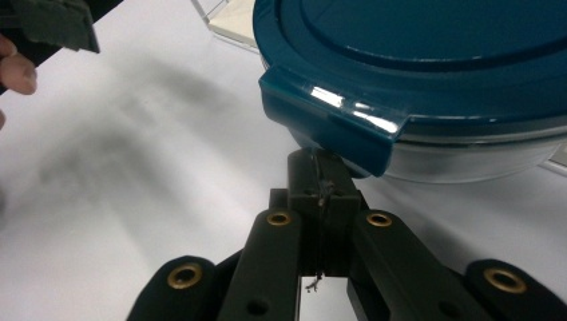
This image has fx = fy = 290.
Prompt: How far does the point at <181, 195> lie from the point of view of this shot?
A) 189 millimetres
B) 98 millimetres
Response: A)

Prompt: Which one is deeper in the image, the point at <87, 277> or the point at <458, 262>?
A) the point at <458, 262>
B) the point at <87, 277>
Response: B)

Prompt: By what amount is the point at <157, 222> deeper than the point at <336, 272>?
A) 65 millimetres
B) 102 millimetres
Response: B)

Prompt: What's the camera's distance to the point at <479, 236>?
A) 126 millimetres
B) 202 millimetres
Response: A)

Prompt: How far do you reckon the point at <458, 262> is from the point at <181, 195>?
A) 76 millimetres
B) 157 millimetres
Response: B)

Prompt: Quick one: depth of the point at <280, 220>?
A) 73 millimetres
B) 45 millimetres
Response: A)

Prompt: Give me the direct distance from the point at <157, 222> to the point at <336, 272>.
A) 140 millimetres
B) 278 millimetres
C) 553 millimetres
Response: A)

